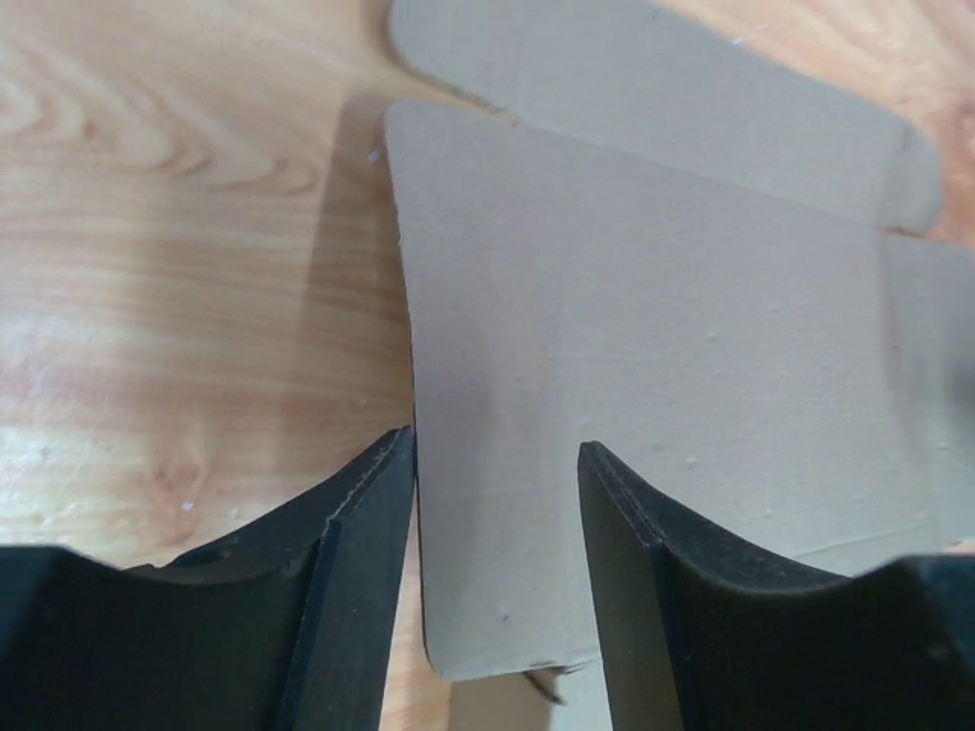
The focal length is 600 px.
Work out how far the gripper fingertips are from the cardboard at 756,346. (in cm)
15.9 cm
